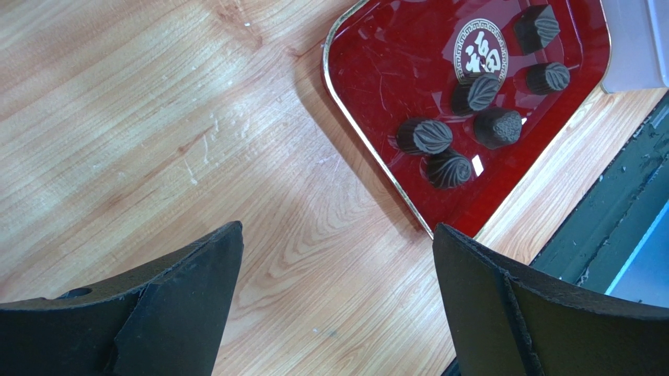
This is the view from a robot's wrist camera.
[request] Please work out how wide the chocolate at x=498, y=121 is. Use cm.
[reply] 3.4 cm
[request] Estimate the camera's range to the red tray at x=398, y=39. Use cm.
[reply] 20.7 cm
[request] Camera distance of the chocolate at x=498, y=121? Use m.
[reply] 0.235 m
